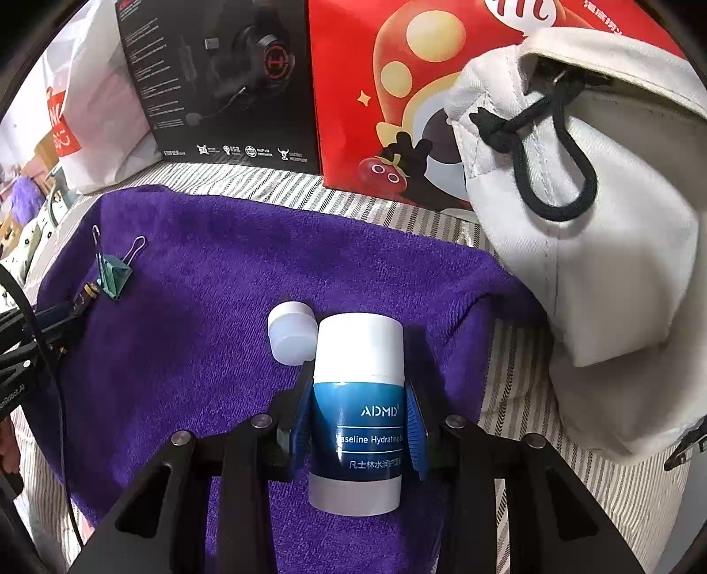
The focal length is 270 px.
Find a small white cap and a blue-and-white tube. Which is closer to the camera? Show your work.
Small white cap: at (292, 333), depth ≈ 11.3 cm
Blue-and-white tube: at (358, 411), depth ≈ 8.3 cm
Depths: 8.3 < 11.3
Closer to the camera: blue-and-white tube
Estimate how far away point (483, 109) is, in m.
0.066
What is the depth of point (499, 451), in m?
0.062
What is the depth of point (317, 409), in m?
0.089
